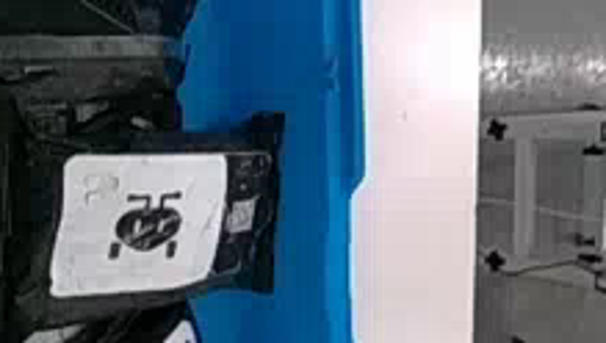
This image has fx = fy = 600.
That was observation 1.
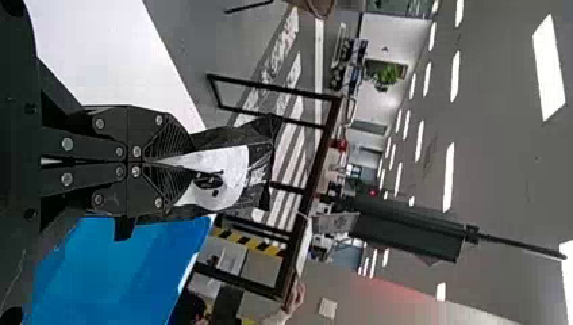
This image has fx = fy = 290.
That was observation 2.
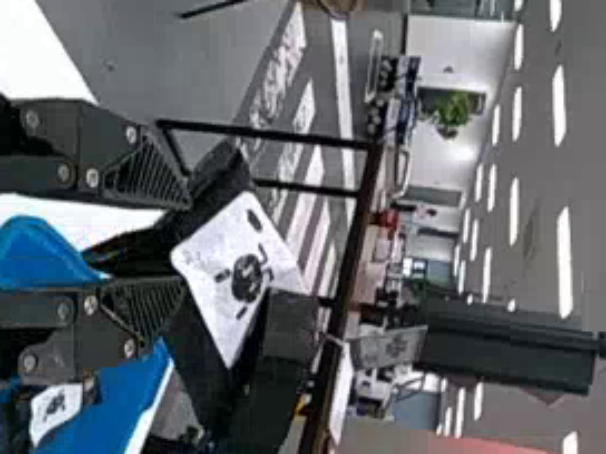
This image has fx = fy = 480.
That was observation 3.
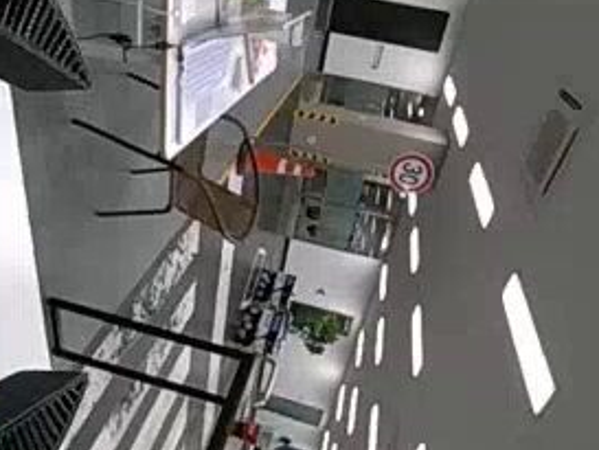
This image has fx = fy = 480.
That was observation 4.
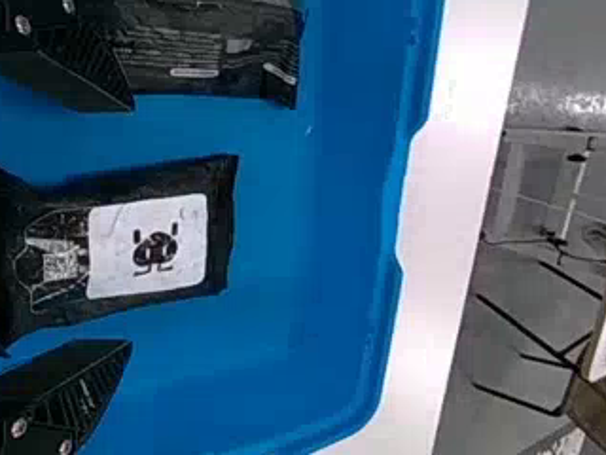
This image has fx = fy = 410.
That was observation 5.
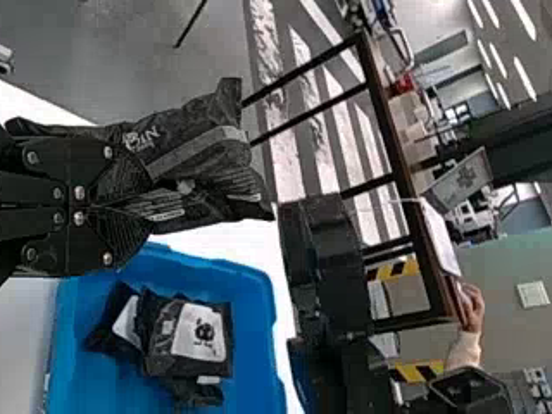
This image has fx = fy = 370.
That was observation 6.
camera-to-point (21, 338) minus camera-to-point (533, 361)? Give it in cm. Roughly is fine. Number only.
-150
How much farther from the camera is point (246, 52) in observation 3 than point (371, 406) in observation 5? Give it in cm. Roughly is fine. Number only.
256
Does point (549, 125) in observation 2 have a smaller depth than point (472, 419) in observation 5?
nope
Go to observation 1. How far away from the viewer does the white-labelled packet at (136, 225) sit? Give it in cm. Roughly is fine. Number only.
23
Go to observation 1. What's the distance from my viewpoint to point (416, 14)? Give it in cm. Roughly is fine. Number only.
39
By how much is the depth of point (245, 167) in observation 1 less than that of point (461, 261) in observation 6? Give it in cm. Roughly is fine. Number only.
193
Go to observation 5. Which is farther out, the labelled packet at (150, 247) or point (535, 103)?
point (535, 103)
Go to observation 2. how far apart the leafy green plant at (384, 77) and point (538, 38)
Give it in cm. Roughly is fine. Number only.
578
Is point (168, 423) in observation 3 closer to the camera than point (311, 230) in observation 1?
nope
